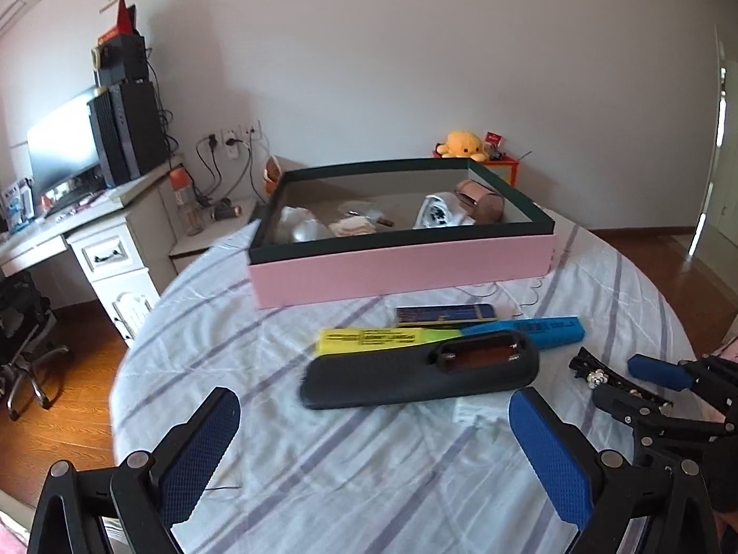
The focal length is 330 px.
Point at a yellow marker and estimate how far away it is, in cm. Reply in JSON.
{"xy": [351, 340], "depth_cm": 22.9}
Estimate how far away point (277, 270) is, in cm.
26.4
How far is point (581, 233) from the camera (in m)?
0.36
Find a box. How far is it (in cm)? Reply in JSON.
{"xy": [398, 259], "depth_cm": 26.9}
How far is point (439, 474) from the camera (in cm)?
15.5
